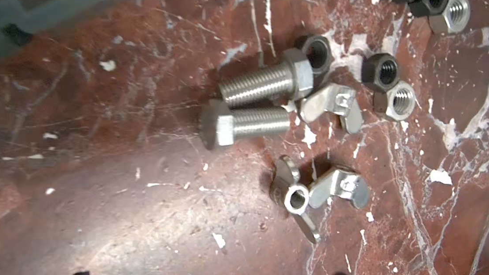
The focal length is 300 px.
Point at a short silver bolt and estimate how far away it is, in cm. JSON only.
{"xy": [228, 124], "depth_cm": 14.6}
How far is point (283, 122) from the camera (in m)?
0.17
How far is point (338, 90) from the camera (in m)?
0.18
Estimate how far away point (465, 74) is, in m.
0.23
